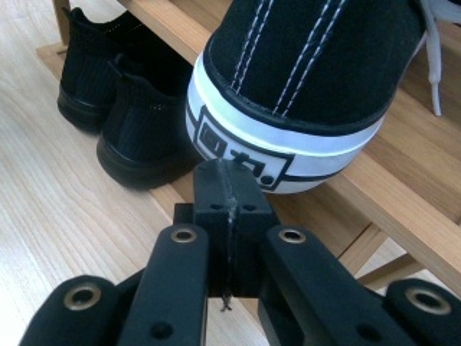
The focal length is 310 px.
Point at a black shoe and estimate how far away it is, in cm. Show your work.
Location: (147, 154)
Opposite edges: (145, 64), (148, 187)
Size in the image = √((148 - 145)² + (187 - 64)²) = 123 px
Real size ≈ 11.6 cm
Depth = focal length × real size / size in the image = 310 × 11.6 / 123 = 29.2 cm
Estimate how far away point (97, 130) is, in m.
0.349
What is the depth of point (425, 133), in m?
0.159
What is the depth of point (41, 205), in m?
0.309
